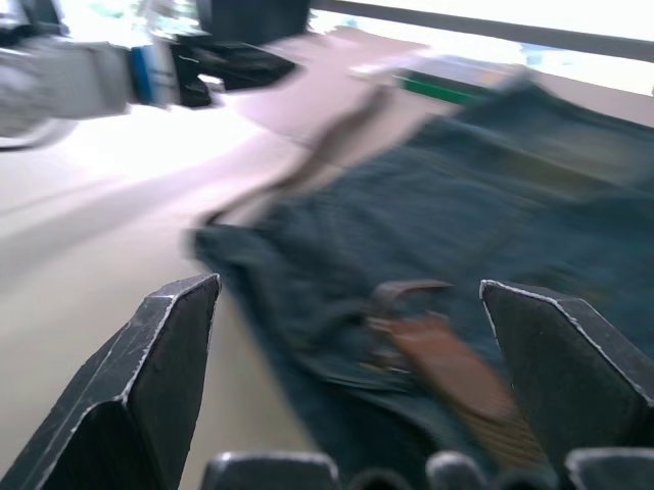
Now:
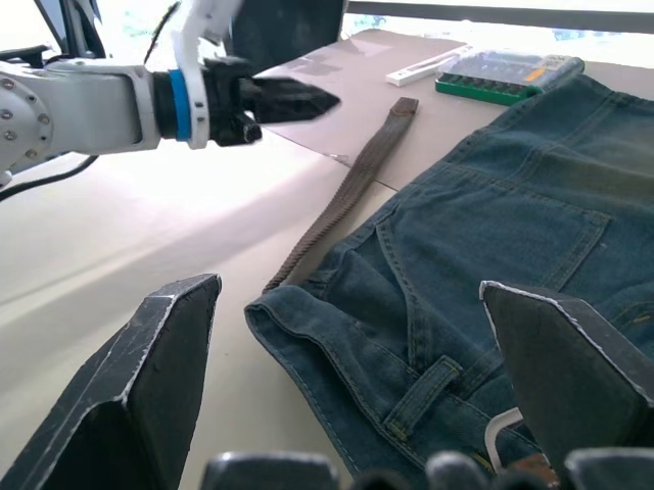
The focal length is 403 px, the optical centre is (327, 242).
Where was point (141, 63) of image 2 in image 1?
moved
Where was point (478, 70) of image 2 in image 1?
[436, 70]
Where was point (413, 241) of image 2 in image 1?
[354, 209]
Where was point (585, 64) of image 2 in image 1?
[538, 74]
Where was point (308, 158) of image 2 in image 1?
[264, 132]
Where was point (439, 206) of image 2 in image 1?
[384, 182]
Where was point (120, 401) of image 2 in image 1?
on the gripper
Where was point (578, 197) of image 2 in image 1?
[514, 184]
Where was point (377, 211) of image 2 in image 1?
[324, 182]
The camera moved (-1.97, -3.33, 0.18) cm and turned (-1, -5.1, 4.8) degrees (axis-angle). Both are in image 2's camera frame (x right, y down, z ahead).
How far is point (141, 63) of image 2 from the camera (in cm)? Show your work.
In image 1: it moved, so can't triangulate
Depth ≈ 29.0 cm
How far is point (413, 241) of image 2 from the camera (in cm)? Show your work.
In image 1: (354, 209)
Lens distortion: small
Corrected for the turn = (354, 209) rotated by (1, 5.1, -4.8) degrees = (387, 198)
Shift in y = 198 - 241 = -43 px
Pixels from centre = 198 - 242 = -44 px
Depth = (focal length × move down - pixels from centre × move ahead) / shift = (403 × (-3.33) - (-44) × 0.18) / (-43) = (-1341.99 - (-7.92)) / (-43) = -1334.07 / (-43) = 31.0 cm
